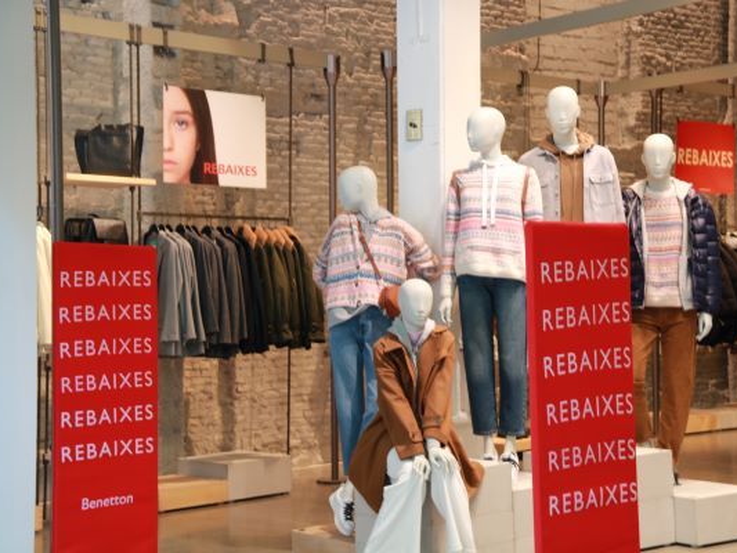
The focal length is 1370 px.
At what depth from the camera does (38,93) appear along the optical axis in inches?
334

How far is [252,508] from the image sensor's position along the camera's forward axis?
8104 millimetres

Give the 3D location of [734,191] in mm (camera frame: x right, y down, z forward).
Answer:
(3618, -840, 13558)

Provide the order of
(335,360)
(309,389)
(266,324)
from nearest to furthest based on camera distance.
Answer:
(335,360) → (266,324) → (309,389)

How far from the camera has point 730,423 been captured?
470 inches

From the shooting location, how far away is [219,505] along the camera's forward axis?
326 inches

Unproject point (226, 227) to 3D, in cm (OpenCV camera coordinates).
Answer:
(-91, -31, 878)

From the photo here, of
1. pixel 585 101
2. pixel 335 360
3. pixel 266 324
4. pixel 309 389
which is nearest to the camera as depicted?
pixel 335 360

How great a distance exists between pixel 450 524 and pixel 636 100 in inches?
324

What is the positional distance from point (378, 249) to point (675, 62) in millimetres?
7662

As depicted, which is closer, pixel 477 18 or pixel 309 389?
pixel 477 18

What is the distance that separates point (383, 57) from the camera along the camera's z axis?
29.5ft

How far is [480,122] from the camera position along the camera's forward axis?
20.5 feet

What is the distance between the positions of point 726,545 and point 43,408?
14.0 feet

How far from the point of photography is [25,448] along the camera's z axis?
4899 millimetres

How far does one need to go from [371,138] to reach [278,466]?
124 inches

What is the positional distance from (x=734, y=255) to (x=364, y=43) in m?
3.51

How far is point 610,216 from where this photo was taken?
6.61 m

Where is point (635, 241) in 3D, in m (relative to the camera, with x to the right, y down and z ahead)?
(1.33, -0.18, 6.86)

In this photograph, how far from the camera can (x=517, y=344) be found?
632 cm

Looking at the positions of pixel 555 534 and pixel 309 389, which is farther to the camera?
pixel 309 389

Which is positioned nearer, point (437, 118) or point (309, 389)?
point (437, 118)

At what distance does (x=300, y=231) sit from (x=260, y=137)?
53.9 inches
